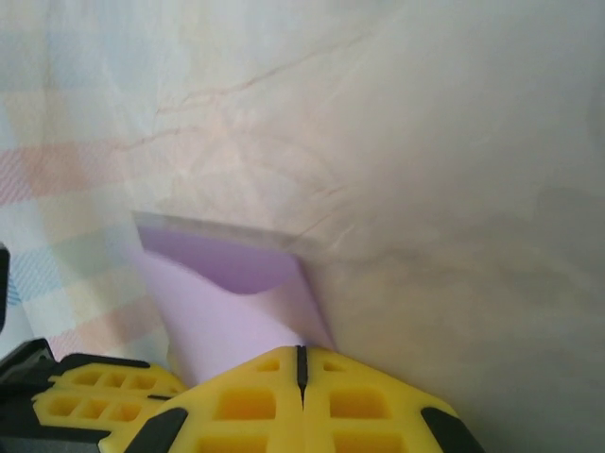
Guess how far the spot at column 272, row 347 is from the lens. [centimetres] 10.5 centimeters
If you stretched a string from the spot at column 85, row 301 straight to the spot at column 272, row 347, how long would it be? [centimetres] 21.1 centimeters
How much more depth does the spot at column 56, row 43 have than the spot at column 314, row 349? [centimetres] 6.0 centimeters
